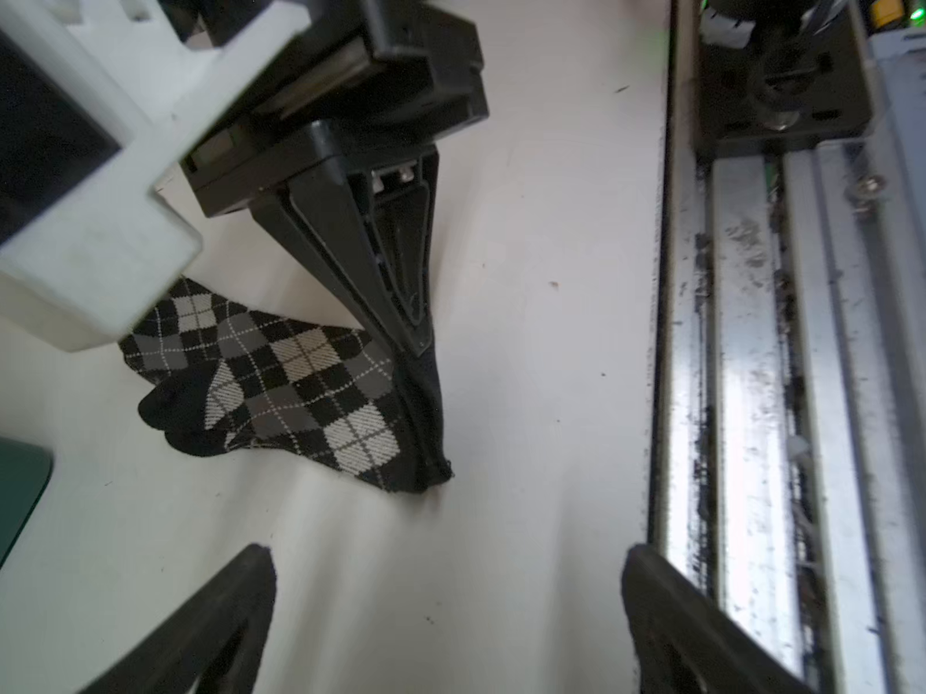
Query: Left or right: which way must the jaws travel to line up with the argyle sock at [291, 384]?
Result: left
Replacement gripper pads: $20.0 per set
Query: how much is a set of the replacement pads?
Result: A set costs $20.0.
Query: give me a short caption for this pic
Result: Robot gripper over a patterned sock
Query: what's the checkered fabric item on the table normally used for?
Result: Wearing on a foot
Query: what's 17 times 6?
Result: 102
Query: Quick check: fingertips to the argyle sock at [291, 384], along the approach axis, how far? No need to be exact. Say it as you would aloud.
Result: five inches
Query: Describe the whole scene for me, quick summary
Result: A black robot gripper reaches down to a black, grey and white argyle sock on a white tabletop. Scuffed metal rails run along the right side, and two blurry dark fingertips show at the bottom edge. Part of a dark green object is visible at the left.
